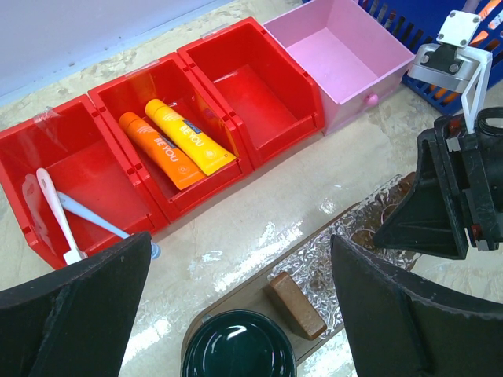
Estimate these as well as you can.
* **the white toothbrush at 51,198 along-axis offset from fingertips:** 15.6 cm
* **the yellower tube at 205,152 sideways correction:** 5.3 cm left
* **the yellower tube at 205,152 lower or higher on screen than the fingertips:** higher
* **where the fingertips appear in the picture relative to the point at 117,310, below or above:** above
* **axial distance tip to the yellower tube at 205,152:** 20.7 cm
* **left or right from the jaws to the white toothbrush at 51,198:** left
